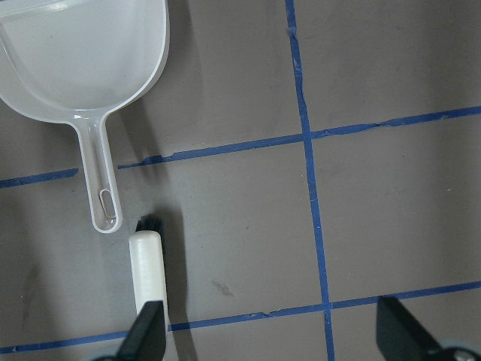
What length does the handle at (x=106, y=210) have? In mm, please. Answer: 131 millimeters or so.
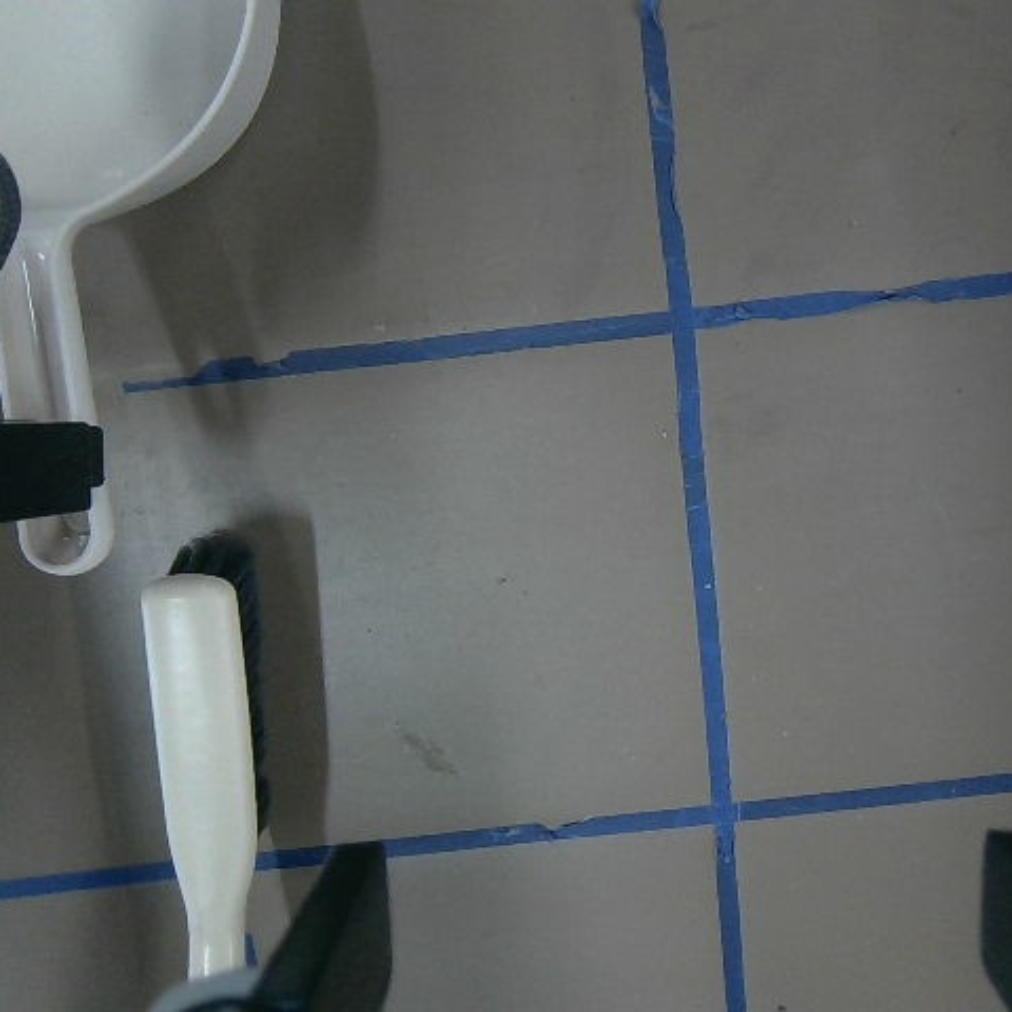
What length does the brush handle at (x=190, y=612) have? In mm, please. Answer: 173 millimeters or so.
